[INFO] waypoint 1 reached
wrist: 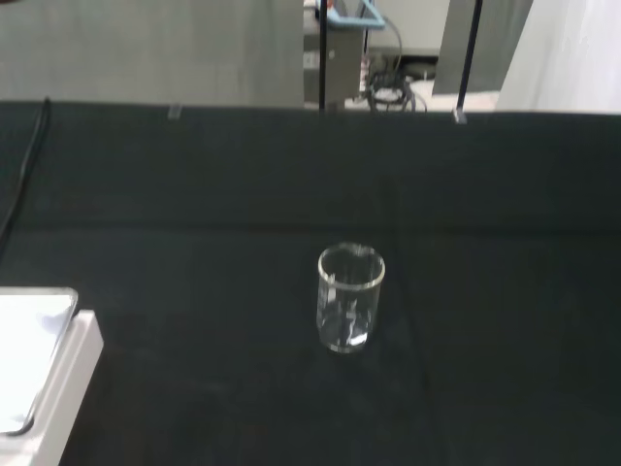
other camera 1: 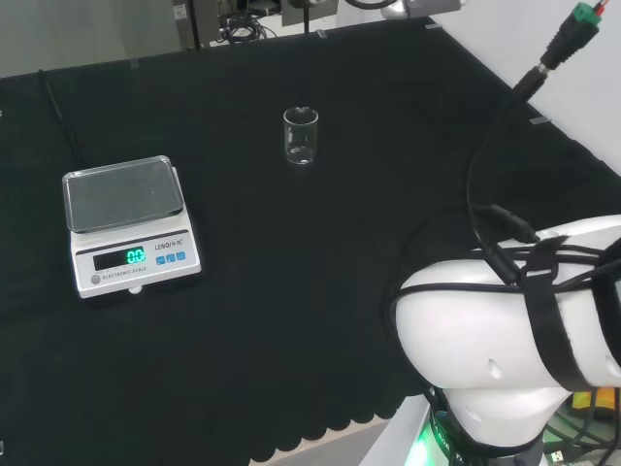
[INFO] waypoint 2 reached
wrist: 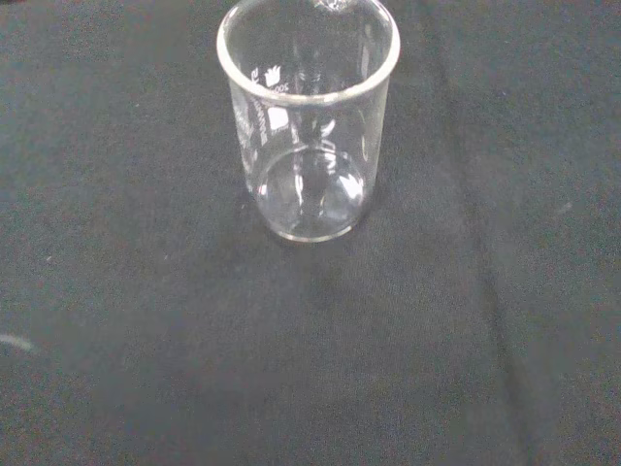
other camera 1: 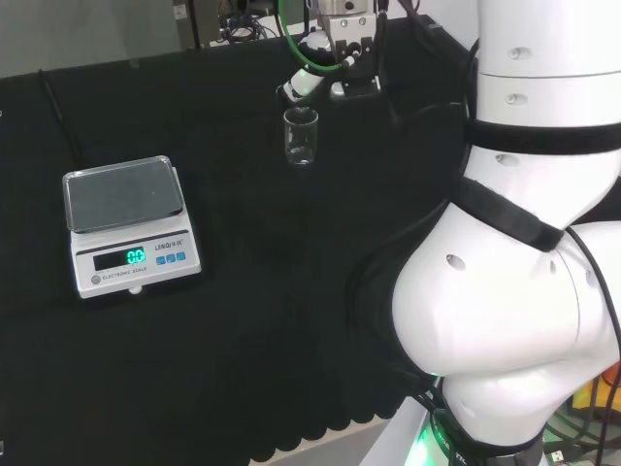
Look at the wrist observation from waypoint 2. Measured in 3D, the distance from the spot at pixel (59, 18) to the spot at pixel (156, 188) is 160 millimeters.
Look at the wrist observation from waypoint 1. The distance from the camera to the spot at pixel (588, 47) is 1421 millimeters.
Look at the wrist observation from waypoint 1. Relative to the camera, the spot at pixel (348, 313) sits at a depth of 621 millimeters.
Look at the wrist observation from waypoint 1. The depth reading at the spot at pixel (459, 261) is 763 millimeters.
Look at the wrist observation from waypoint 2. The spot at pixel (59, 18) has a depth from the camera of 389 millimeters.
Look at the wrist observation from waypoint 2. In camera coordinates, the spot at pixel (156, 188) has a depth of 315 millimeters.
